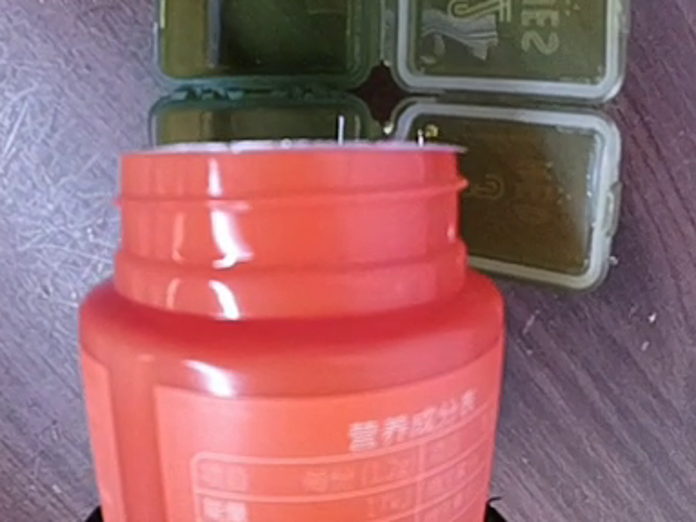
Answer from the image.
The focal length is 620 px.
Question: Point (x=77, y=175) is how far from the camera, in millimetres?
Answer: About 129mm

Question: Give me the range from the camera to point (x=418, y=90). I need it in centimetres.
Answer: About 10.2cm

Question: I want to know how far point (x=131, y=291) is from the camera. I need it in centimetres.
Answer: About 6.6cm

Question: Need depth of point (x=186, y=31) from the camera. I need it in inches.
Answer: About 4.0in

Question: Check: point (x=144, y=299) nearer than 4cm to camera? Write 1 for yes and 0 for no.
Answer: 0

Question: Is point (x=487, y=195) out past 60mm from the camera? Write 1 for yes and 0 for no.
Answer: 1

